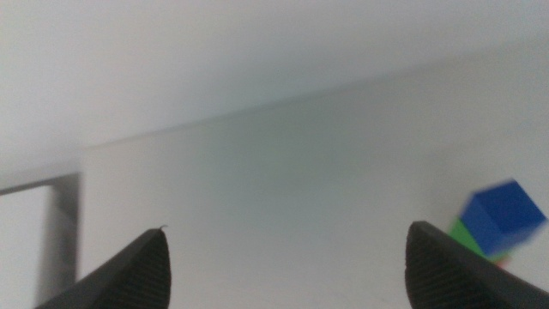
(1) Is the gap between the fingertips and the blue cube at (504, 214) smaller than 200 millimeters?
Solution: no
